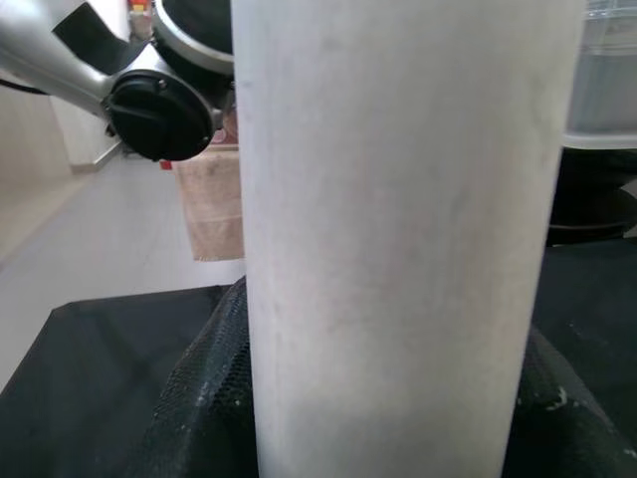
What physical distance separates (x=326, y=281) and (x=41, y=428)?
26.3cm

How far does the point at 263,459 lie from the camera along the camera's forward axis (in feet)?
0.20

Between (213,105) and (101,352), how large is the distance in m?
0.19

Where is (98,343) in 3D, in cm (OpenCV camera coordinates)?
(-16.2, 7.8, 29.3)

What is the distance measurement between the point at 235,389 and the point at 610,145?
1.761 ft

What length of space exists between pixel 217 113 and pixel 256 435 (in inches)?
10.04

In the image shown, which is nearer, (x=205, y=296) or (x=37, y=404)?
(x=37, y=404)

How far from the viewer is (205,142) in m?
0.29

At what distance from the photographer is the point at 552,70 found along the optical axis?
50 mm

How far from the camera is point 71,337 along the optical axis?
0.981 ft

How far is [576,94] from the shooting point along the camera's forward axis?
1.541 ft

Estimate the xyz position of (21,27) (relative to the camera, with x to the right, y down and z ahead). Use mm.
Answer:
(-186, -130, 251)

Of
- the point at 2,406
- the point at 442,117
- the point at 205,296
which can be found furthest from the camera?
the point at 205,296

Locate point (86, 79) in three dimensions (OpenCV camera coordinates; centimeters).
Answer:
(-15.7, -10.5, 27.0)

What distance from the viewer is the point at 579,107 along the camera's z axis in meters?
0.47

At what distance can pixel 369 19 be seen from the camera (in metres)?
0.04

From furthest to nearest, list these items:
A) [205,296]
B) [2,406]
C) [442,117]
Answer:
[205,296] > [2,406] > [442,117]

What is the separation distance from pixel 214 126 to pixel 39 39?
0.12 metres

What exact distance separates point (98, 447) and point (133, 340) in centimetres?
8.6

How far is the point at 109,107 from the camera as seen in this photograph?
265 mm

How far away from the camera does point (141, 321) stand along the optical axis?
314 millimetres

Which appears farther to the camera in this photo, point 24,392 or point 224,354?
point 24,392

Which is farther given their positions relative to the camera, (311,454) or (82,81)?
(82,81)
